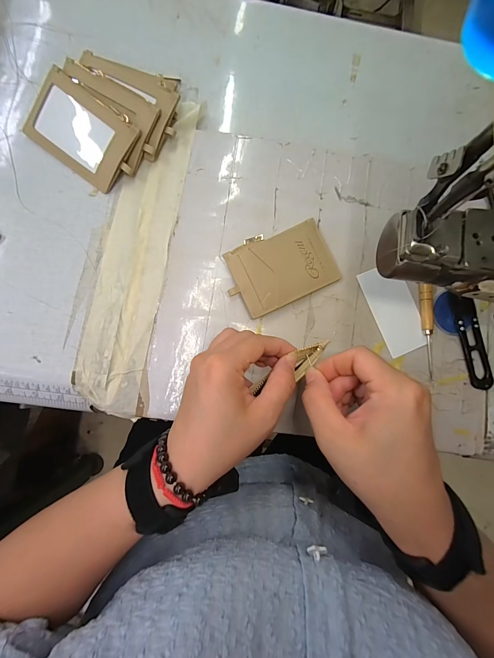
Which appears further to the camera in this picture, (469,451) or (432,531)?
(469,451)

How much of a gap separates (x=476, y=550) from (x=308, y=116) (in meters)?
0.437

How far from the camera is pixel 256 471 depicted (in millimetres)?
374

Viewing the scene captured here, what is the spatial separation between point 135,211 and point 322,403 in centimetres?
27.3

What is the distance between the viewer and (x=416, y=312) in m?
0.326

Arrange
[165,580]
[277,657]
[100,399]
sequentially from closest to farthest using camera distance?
[277,657] < [165,580] < [100,399]

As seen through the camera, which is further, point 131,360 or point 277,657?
point 131,360

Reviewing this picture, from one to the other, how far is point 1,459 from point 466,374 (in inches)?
30.48

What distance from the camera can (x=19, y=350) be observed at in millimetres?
291

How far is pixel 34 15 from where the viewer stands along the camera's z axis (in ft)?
1.121

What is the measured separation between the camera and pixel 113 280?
307mm

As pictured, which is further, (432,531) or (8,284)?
(8,284)

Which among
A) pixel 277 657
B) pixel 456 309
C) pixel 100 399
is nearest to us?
pixel 277 657

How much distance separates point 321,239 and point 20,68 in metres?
0.393

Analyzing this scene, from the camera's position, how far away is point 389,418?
0.178 metres

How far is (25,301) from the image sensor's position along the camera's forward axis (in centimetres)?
29.7

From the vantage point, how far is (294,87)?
35.8 centimetres

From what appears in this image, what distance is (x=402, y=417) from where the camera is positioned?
0.175 metres

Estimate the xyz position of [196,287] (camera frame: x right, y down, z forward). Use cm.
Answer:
(-5.4, -4.5, 31.4)

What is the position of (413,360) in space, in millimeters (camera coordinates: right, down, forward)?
(183, 35, 322)

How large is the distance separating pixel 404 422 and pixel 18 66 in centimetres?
52.4

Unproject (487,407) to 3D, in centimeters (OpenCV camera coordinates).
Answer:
(26.3, 8.6, 32.0)

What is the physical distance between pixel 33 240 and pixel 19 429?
52.4cm
